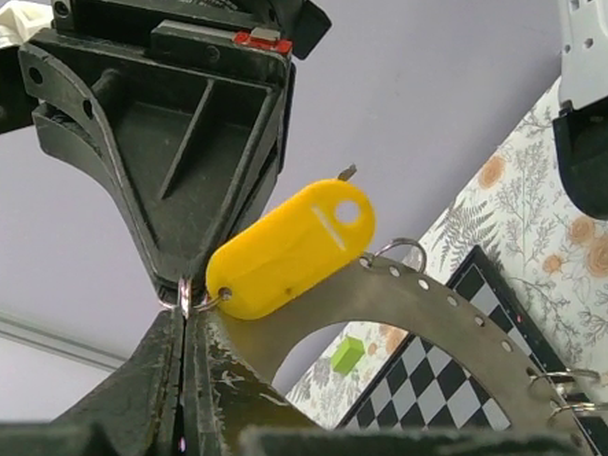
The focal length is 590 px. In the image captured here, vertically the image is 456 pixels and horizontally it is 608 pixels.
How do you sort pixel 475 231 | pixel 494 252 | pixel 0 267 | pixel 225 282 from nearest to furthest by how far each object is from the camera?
pixel 225 282 < pixel 494 252 < pixel 475 231 < pixel 0 267

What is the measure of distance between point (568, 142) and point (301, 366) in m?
0.688

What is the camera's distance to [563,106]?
41.2 cm

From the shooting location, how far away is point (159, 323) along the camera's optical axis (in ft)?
0.412

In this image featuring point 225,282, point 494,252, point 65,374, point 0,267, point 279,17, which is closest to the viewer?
point 225,282

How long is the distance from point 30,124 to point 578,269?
48.2 cm

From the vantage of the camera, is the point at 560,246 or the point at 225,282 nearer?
the point at 225,282

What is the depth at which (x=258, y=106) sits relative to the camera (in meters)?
0.200

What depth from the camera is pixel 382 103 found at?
73.4cm

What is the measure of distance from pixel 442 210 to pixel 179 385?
767 millimetres

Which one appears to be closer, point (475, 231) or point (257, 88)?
point (257, 88)

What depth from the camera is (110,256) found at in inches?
33.74

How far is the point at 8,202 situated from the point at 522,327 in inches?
26.24

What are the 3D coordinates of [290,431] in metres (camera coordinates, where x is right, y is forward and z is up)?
(-0.001, 0.033, -0.012)

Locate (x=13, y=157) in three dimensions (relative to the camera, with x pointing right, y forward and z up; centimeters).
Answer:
(-39.2, 74.6, 9.6)

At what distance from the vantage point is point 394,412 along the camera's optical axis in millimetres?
690

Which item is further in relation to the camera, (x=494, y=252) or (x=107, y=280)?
(x=107, y=280)

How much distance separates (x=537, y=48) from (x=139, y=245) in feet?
2.097

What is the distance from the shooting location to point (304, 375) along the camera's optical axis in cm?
99.4

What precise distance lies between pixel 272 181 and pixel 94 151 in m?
0.067

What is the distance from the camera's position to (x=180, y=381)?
0.094 m

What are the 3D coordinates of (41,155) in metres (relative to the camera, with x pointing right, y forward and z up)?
(-0.350, 0.745, 0.097)

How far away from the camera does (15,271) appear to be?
867mm
